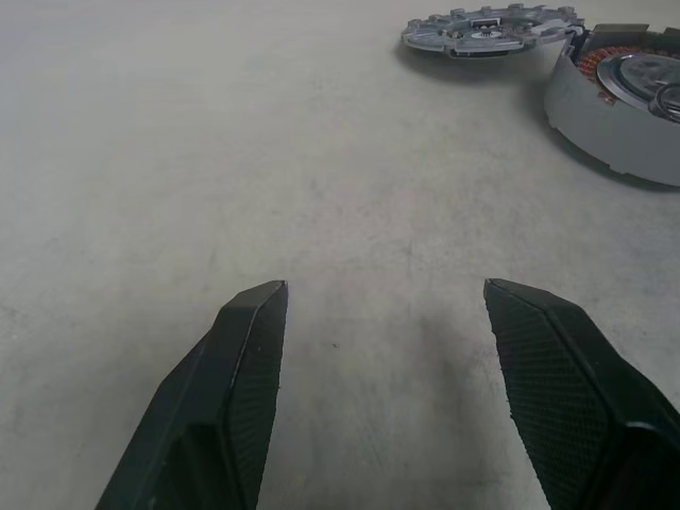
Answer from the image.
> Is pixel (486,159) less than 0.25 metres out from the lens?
Yes
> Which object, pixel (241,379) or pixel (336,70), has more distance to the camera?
Pixel (336,70)
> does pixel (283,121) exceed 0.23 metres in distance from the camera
No
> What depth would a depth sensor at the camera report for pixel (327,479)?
0.094 metres
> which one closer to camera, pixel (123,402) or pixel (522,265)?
Pixel (123,402)
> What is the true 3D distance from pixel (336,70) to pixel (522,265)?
0.132 metres
